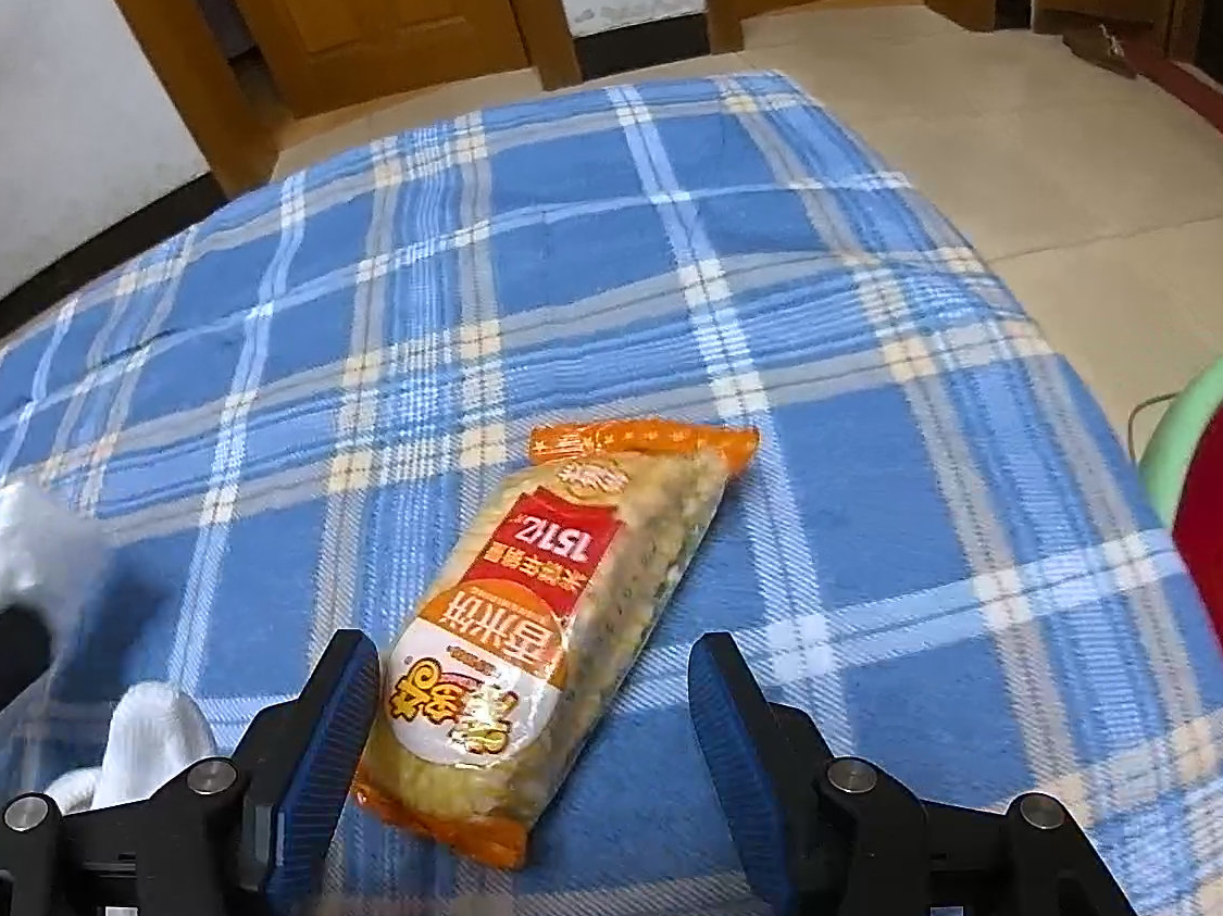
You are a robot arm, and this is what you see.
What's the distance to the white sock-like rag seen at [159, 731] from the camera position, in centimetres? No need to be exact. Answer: 9 cm
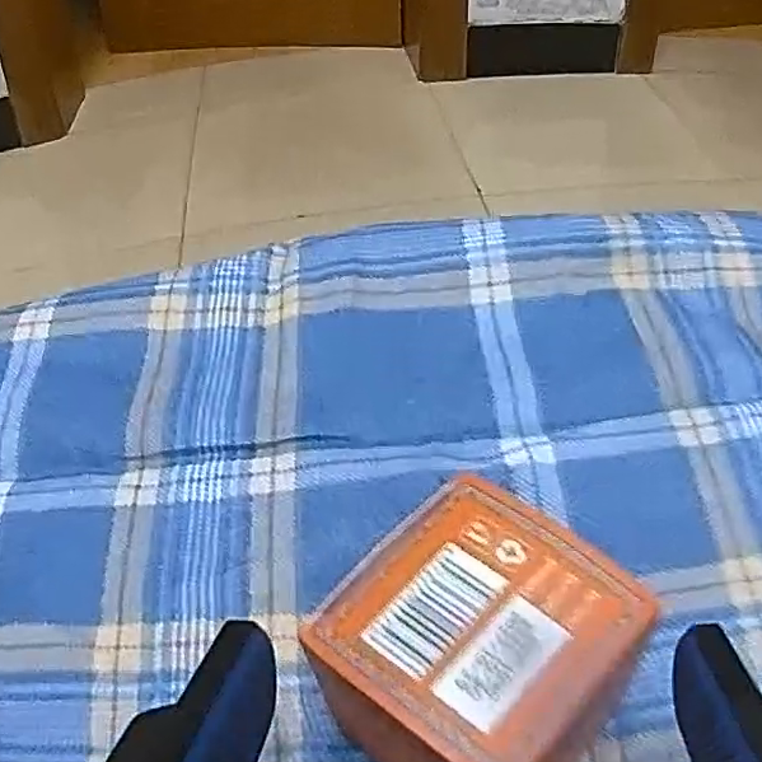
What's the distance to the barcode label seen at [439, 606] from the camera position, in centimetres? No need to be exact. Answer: 12 cm
